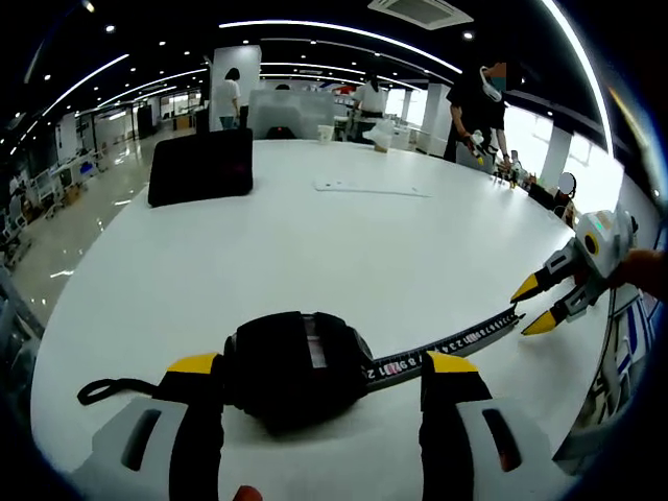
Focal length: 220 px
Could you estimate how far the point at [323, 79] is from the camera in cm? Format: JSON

{"value_cm": 489.3}

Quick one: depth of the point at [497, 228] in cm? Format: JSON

{"value_cm": 45.7}

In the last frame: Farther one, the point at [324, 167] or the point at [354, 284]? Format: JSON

{"value": "point at [324, 167]"}

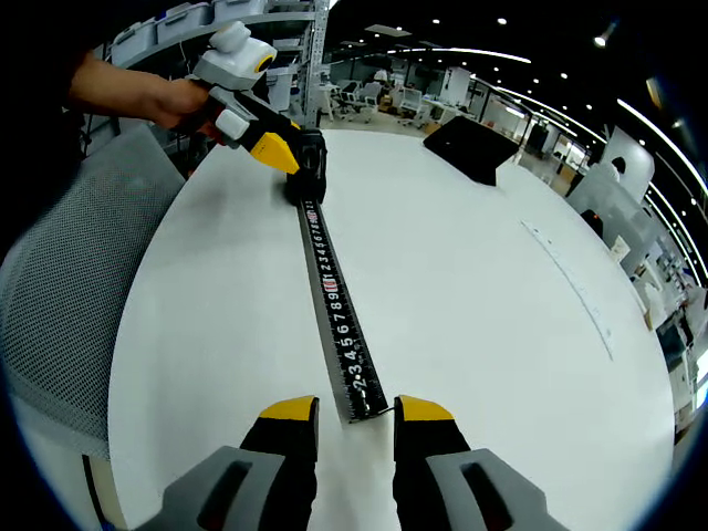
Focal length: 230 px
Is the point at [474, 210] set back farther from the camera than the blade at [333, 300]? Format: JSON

{"value": true}

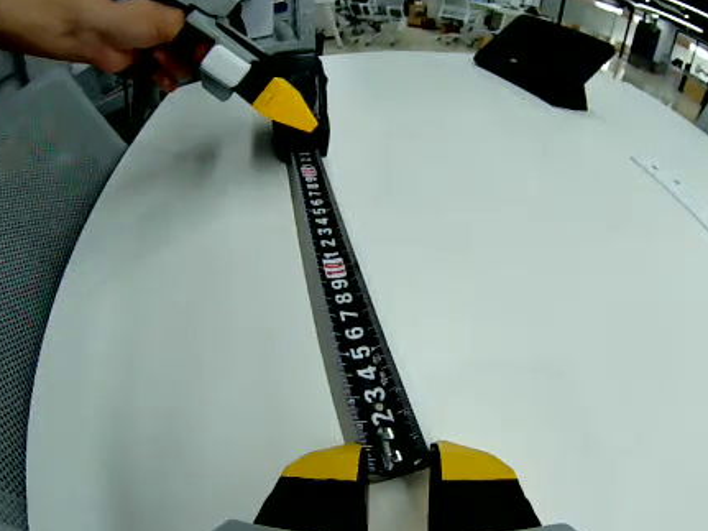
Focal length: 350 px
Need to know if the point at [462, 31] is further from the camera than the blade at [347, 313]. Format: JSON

{"value": true}

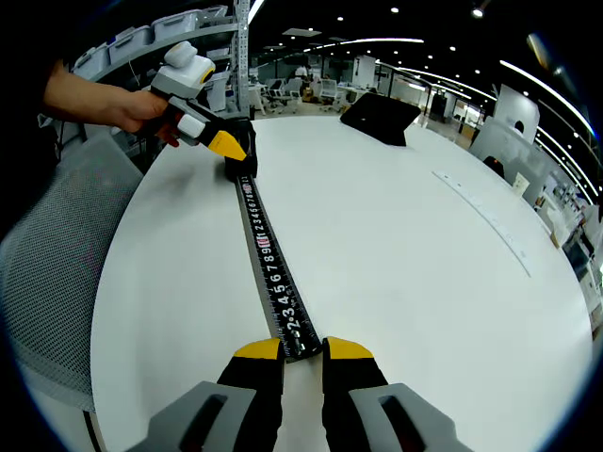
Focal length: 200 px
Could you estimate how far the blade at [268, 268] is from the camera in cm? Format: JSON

{"value_cm": 15.1}

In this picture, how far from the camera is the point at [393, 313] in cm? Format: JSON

{"value_cm": 14.3}

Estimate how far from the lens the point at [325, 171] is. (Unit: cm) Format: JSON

{"value_cm": 28.9}

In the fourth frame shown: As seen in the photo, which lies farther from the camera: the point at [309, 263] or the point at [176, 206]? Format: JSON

{"value": "point at [176, 206]"}

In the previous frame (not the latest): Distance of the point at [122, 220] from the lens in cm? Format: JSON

{"value_cm": 23.9}

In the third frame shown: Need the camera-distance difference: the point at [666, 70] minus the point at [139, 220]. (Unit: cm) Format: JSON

{"value_cm": 268.6}

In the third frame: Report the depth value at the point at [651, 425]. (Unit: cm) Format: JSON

{"value_cm": 11.3}

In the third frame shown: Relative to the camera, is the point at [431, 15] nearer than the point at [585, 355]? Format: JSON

{"value": false}

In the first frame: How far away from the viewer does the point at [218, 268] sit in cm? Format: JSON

{"value_cm": 25.1}

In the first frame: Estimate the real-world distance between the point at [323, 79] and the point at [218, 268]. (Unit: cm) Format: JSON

{"value_cm": 684.6}

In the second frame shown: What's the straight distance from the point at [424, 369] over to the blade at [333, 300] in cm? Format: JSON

{"value_cm": 8.6}

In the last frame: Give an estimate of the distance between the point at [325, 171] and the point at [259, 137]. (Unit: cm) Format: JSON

{"value_cm": 21.7}

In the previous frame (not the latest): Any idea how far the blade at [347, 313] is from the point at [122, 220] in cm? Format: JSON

{"value_cm": 21.5}

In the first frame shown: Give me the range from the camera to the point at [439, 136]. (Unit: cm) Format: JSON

{"value_cm": 472.3}

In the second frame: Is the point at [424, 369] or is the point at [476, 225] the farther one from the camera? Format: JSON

{"value": "point at [476, 225]"}

